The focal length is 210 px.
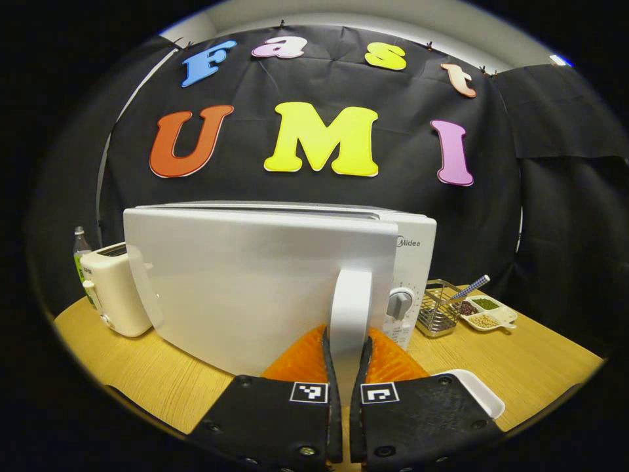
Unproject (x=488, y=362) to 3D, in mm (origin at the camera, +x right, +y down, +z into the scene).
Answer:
(268, 238, 188)

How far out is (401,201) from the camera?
59.5 cm

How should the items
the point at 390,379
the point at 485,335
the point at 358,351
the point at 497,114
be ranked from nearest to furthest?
the point at 390,379 → the point at 358,351 → the point at 485,335 → the point at 497,114

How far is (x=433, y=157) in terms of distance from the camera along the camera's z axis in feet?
1.885

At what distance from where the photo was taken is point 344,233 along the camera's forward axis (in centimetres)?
11.7

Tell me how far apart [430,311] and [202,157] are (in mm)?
757

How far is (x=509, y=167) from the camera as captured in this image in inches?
22.55

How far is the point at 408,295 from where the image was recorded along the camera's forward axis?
8.51 inches

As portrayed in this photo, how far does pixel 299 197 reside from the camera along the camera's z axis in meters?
0.591

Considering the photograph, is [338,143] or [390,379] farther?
[338,143]

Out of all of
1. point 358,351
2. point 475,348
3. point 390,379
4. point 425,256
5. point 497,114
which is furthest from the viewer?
point 497,114

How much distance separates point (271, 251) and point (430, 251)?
0.177 meters

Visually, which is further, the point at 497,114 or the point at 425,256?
the point at 497,114

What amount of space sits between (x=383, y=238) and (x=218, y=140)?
0.661 m

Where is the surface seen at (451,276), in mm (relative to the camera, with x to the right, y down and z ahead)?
(498, 172, 641)

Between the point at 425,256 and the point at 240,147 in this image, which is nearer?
the point at 425,256

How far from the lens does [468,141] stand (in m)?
0.565

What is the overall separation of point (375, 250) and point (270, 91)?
747 millimetres

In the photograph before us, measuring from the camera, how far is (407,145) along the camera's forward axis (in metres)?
0.581

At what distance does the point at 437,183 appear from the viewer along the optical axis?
23.02 inches

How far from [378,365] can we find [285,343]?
7.6 cm

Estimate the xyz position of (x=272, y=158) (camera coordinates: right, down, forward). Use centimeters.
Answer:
(-13.0, -25.6, 57.7)

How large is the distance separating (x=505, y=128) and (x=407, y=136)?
24.17 inches
